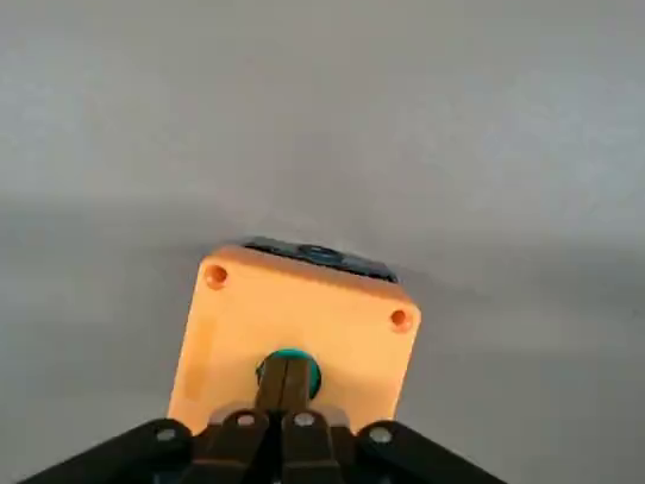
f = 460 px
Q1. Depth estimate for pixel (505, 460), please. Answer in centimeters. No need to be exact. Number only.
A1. 24

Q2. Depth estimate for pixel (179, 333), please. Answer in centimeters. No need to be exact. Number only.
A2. 23

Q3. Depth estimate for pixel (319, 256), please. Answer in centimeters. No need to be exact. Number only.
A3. 21

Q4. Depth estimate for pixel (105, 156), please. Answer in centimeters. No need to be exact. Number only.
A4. 22

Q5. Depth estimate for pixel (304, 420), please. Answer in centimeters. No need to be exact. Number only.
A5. 11

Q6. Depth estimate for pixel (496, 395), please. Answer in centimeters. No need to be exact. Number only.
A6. 24

